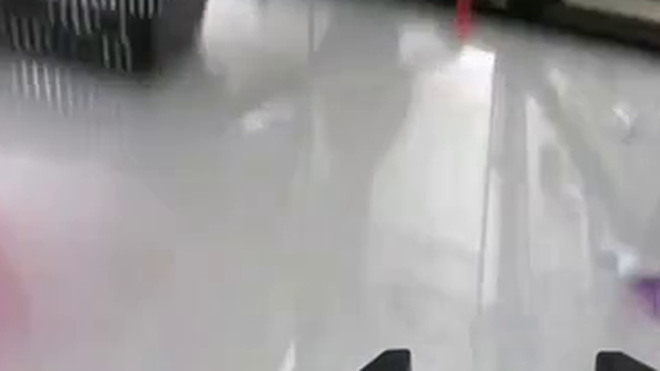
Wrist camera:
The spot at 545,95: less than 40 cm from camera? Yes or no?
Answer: No.
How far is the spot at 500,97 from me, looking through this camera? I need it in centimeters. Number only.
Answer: 49.5
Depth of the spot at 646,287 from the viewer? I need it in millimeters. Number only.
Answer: 325
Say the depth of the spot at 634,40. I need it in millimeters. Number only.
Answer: 612
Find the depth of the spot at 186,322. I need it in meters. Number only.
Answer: 0.284
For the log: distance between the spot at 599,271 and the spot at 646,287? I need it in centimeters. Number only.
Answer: 2.6
